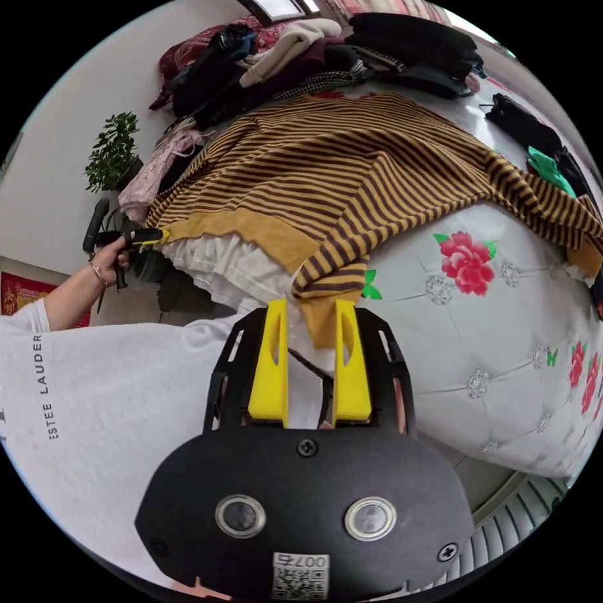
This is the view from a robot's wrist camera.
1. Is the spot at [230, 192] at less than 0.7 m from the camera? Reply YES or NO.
YES.
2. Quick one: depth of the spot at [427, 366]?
13.5 cm.
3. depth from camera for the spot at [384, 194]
17.2 cm.
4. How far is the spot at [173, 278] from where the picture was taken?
92.9 cm.
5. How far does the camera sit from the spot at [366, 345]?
8.2 cm.
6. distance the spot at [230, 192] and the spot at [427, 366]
36.4 cm.
